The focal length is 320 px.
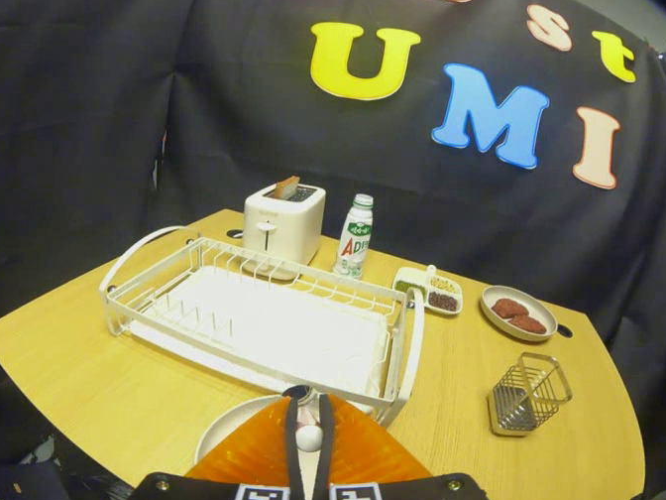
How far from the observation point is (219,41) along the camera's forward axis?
2.741 feet

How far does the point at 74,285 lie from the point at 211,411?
0.441 meters

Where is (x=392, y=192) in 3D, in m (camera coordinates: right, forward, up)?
(0.180, 0.952, 0.197)

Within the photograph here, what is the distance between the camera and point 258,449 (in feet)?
0.278

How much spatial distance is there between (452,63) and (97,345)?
3.749 ft

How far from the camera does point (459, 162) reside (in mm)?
879

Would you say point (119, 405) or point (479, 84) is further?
point (479, 84)

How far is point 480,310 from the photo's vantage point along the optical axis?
0.673m

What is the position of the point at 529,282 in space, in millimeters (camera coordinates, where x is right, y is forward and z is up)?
(644, 918, -107)

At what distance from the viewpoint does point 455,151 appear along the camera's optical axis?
871 millimetres

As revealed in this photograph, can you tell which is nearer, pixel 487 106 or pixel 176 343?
pixel 176 343

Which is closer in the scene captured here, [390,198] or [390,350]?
[390,350]

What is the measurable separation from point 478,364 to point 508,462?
8.83 inches

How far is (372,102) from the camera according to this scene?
0.867 meters

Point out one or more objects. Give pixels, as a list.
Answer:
- spoon [308,437]
- plate [227,426]

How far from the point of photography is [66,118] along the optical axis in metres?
0.580

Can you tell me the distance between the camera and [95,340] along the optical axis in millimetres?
374

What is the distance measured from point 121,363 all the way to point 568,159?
1.220 metres
